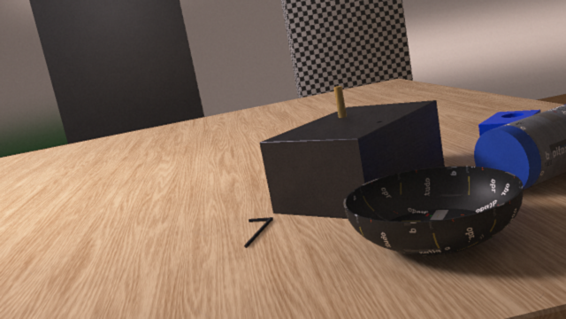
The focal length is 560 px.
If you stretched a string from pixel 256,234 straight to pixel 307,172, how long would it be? 0.07 meters.
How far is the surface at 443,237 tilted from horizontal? 67 deg.
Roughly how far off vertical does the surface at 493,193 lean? 35 deg.
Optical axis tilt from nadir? 78 deg.
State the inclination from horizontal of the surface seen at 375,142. 90 deg.
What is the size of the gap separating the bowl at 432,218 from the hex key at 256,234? 0.10 meters.
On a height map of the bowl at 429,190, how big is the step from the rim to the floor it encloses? 0.03 meters.
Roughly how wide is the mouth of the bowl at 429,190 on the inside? 0.12 meters.
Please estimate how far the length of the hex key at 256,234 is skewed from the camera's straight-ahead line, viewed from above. 21 deg.
